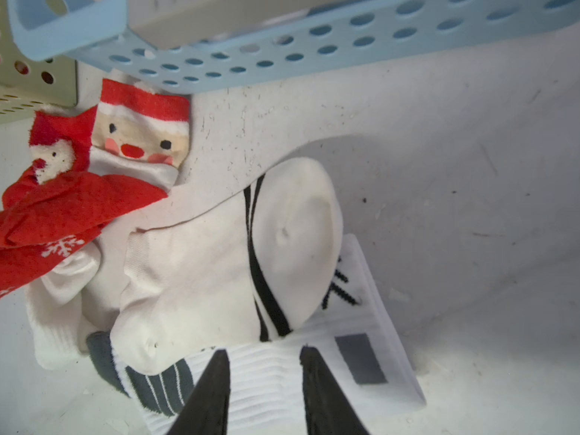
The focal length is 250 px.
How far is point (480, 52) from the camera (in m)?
0.108
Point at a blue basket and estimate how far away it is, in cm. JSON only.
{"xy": [366, 31], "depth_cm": 9.6}
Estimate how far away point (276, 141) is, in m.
0.146
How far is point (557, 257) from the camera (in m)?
0.101
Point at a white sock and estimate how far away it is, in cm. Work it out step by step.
Pixel: (231, 274)
Edges: (199, 216), (258, 340)
Apparent size = √((258 - 199)² + (340 - 216)²) = 137 px
Physical size ≈ 8.2 cm
Distance from the camera = focal length × physical size / apparent size = 250 × 8.2 / 137 = 15.0 cm
